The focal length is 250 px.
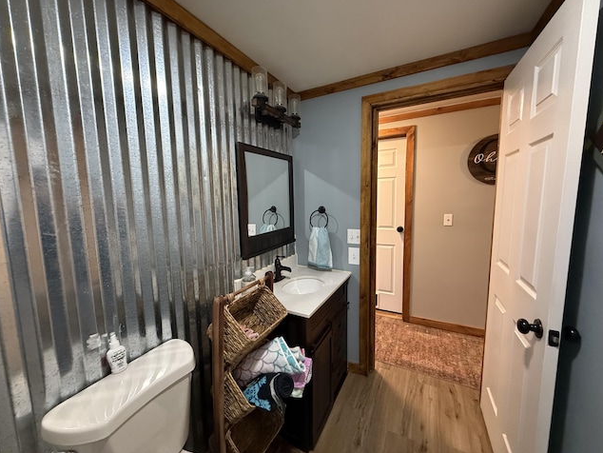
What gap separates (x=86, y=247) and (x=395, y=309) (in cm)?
294

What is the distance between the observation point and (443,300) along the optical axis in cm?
257

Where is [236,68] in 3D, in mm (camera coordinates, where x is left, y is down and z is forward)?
(382, -928, 1439)

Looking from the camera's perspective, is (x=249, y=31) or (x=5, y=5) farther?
(x=249, y=31)

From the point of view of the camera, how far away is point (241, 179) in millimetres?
1460

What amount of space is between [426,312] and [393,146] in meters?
1.84

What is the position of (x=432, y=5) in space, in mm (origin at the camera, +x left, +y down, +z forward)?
(-589, -997, 1108)

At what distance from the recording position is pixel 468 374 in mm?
1966

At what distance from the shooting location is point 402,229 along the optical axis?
8.97ft

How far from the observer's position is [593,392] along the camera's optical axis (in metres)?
0.77

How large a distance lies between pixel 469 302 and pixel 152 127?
2.95 meters

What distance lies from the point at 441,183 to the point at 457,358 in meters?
1.61

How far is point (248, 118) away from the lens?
1545mm

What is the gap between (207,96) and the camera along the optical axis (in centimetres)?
126

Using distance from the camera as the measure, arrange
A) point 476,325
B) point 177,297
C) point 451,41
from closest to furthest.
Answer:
point 177,297 → point 451,41 → point 476,325

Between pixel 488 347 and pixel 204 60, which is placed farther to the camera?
pixel 488 347

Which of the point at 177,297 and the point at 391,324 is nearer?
the point at 177,297

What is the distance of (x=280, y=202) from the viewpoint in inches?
73.0

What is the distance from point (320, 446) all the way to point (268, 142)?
6.28 feet

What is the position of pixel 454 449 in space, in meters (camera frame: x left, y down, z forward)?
(-0.86, 1.26, 1.40)

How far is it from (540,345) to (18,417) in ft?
5.47

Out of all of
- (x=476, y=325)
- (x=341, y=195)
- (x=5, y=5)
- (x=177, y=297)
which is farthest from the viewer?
(x=476, y=325)

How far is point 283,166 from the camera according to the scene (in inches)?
74.4
